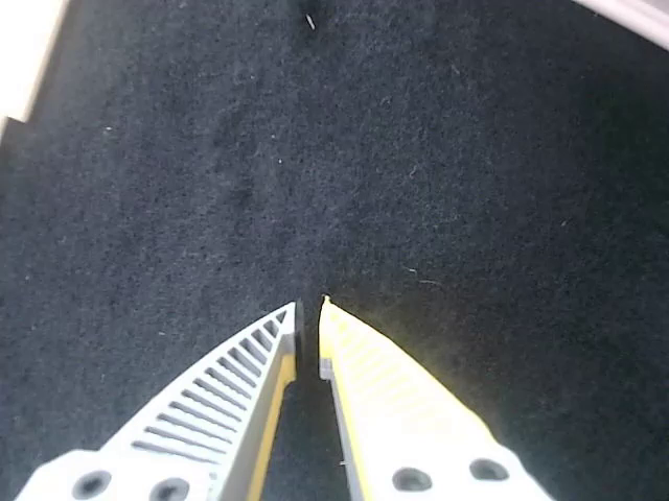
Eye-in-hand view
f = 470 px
depth from camera for the spot at (399, 482)
Measure in m. Tell me briefly. 0.075 m.
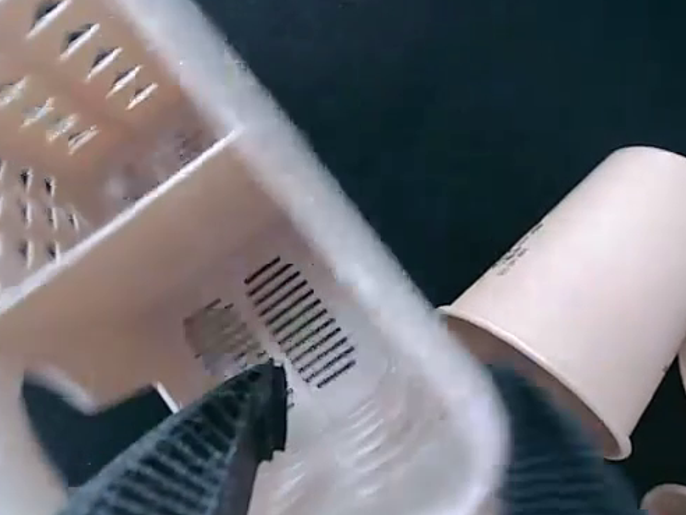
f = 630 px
depth from camera for the spot at (152, 454)
Measure in m. Tell me briefly. 0.098 m.
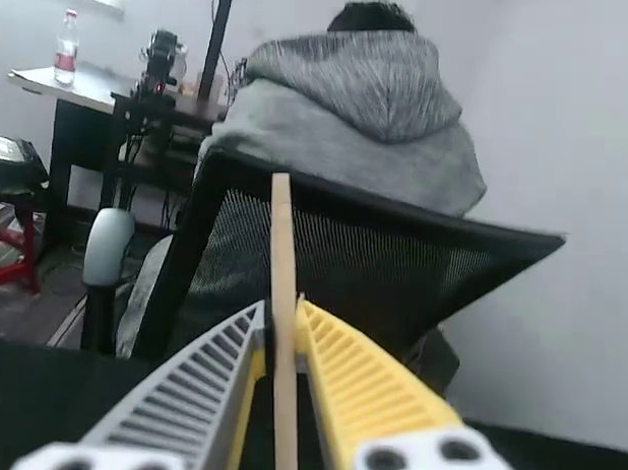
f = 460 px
depth from camera for the spot at (612, 298)
Measure in m. Tell me briefly. 0.851 m.
